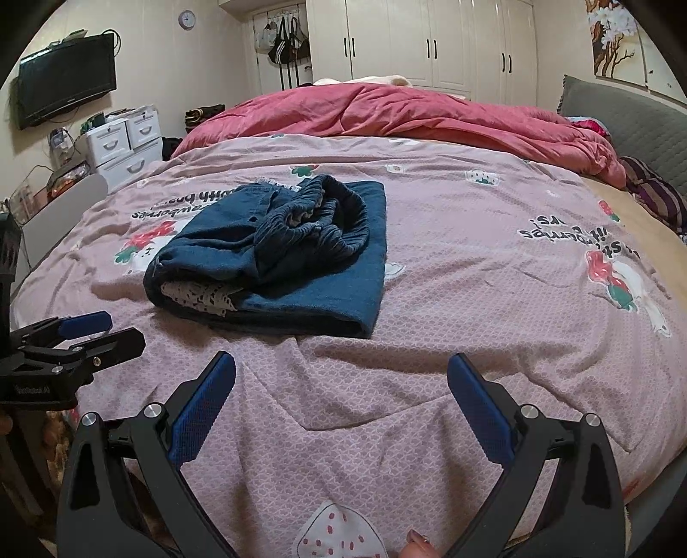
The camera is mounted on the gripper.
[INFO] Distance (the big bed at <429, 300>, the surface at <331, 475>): 13.2 centimetres.
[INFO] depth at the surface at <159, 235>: 31.3 centimetres.
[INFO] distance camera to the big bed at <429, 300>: 18.2 centimetres.
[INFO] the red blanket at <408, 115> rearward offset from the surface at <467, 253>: 45.6 centimetres.
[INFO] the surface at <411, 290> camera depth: 19.1 centimetres.
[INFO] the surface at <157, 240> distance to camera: 29.2 centimetres.
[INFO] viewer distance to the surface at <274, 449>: 11.2 centimetres.
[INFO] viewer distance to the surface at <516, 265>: 20.9 centimetres.
